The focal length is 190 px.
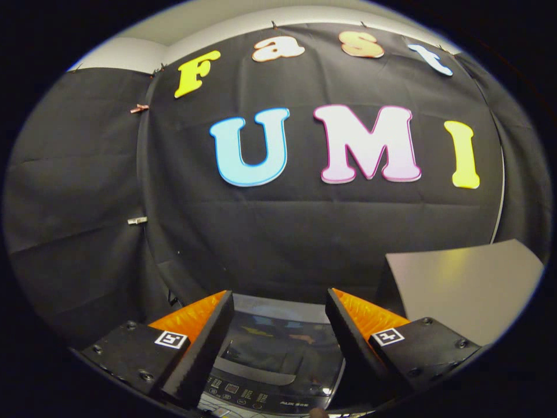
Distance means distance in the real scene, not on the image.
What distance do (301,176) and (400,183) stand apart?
13.05 inches

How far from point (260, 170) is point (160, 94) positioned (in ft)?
2.841

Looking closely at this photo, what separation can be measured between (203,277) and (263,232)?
44.1 centimetres

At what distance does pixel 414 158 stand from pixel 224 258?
84.9 cm

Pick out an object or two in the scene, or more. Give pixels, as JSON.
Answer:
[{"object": "black cloth wall", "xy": [78, 203]}, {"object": "washing machine", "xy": [275, 371]}, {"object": "control panel", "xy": [252, 398]}, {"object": "lid", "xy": [275, 348]}, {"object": "grey flat board", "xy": [461, 284]}]

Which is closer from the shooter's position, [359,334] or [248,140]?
[359,334]

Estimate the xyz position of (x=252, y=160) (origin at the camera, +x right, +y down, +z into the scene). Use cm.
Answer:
(-9.2, -19.8, 65.1)

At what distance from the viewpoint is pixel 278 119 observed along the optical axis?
60.0cm

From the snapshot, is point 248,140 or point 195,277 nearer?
point 248,140

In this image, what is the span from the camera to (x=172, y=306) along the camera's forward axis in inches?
35.30

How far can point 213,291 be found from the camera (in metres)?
0.822

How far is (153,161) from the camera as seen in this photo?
0.787 m

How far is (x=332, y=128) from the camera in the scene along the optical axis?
1.829ft

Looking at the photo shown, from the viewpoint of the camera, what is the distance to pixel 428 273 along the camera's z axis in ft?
0.617

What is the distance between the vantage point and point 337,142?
56.2cm

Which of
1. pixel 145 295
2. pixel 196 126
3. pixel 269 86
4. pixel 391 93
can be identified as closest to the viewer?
pixel 391 93

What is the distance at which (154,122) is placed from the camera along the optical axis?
0.758m

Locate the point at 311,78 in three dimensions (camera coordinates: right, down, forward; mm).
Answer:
(118, -560, 536)
